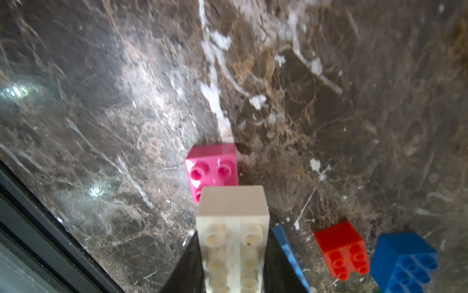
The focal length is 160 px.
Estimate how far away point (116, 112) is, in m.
0.11
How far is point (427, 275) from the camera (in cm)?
13.6
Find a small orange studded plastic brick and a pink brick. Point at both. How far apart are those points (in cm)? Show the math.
Small orange studded plastic brick: pixel (340, 241), depth: about 13.3 cm
Pink brick: pixel (210, 161), depth: about 10.0 cm
Difference across the image: about 11.9 cm
Depth difference = 13.3 - 10.0 = 3.3 cm
Straight-line distance = sqrt(difference across the image^2 + depth difference^2) = sqrt(11.9^2 + 3.3^2) = 12.3 cm
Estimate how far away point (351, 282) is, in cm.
17.5
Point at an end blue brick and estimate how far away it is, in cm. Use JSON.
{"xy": [403, 265], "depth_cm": 13.6}
